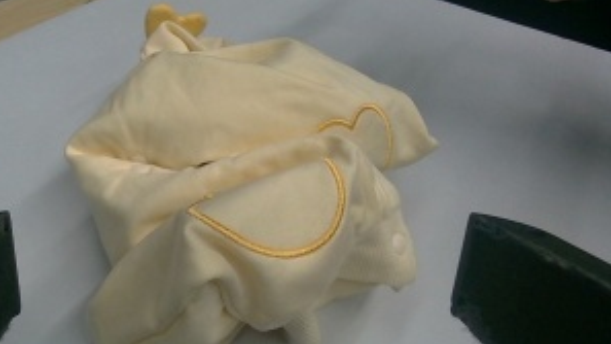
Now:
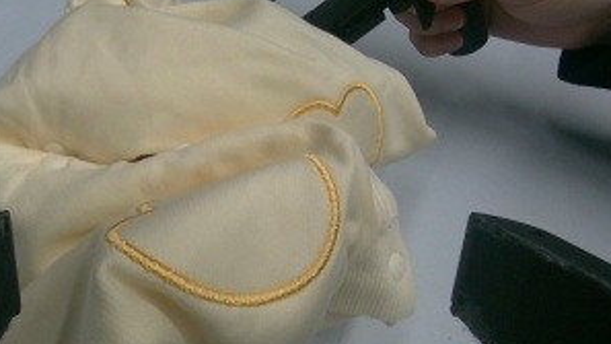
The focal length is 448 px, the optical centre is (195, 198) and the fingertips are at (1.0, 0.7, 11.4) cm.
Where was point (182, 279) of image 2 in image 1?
[236, 236]
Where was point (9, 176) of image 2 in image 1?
[110, 178]
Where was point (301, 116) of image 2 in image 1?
[323, 131]
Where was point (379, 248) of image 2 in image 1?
[383, 228]
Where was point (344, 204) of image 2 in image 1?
[349, 192]
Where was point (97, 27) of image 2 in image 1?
[170, 71]
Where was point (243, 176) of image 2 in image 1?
[277, 174]
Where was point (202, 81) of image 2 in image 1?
[247, 107]
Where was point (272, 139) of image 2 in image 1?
[298, 148]
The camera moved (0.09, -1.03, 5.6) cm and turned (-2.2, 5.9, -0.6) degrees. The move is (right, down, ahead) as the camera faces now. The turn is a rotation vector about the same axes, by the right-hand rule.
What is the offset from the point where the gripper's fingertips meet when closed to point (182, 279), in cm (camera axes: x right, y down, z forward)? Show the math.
In image 1: (236, 236)
Lens distortion: small
With the camera's turn undone = (236, 236) rotated by (2.2, -5.9, 0.6) degrees = (189, 219)
Parallax in y = 219 - 279 = -60 px
Pixels from centre = 219 - 198 = 21 px
Depth = (focal length * move down - pixels from centre * move ahead) / parallax = (448 * (-1.03) - 21 * 5.6) / (-60) = (-461.44 - 117.6) / (-60) = -579.04 / (-60) = 9.7 cm
Right of the camera = (x - centre x) * depth / focal length = (182 - 195) * 9.7 / 448 = -0.3 cm
Down from the camera = (y - centre y) * depth / focal length = (279 - 198) * 9.7 / 448 = 1.8 cm
From the fingertips = (right, down, depth) - fingertips = (-0.3, 1.8, 9.7) - (1.0, 0.7, 11.4) = (-1.3, 1.1, -1.7) cm
Would closing now pinch that exact spot? yes
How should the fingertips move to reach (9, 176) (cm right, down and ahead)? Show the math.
In image 1: (110, 178)
Lens distortion: small
With the camera's turn undone = (110, 178) rotated by (2.2, -5.9, 0.6) degrees = (61, 159)
Parallax in x = 61 - 9 = 52 px
Pixels from centre = 61 - 195 = -134 px
Depth = (focal length * move right - pixels from centre * move ahead) / parallax = (448 * 0.09 - (-134) * 5.6) / 52 = (40.32 - (-750.4)) / 52 = 790.72 / 52 = 15.2 cm
Right of the camera = (x - centre x) * depth / focal length = (9 - 195) * 15.2 / 448 = -6.3 cm
Down from the camera = (y - centre y) * depth / focal length = (176 - 198) * 15.2 / 448 = -0.7 cm
From the fingertips = (right, down, depth) - fingertips = (-6.3, -0.7, 15.2) - (1.0, 0.7, 11.4) = (-7.3, -1.4, 3.8) cm
Would closing now pinch that exact spot? no
